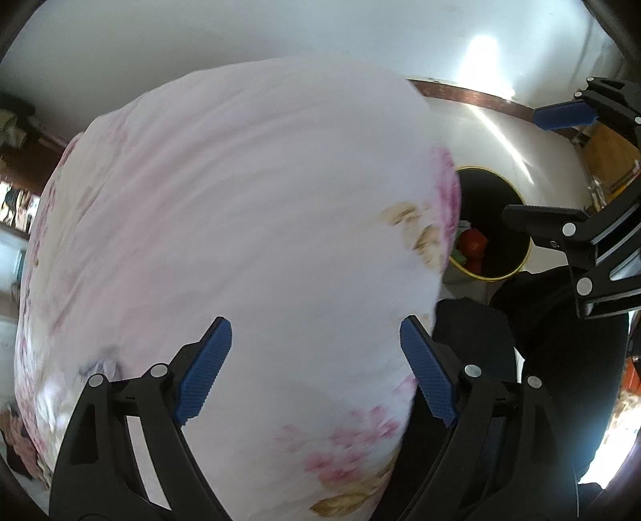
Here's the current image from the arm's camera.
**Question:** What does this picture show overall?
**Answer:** A wrist-camera view shows black gripper fingers with blue pads over a white and pink floral cloth surface, with an open dark bin on the floor beside it.

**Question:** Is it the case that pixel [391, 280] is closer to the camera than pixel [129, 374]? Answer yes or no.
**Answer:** Yes.

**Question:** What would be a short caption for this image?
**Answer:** Robot gripper above floral bedding

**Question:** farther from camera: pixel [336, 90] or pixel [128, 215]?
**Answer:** pixel [128, 215]

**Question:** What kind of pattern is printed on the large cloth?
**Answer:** It has pink flowers with golden-brown leaves on a white background.

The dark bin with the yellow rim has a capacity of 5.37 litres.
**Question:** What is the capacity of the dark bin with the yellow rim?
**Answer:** The bin's capacity is 5.37 litres.

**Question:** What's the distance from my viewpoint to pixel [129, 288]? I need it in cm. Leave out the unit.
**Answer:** 20.3

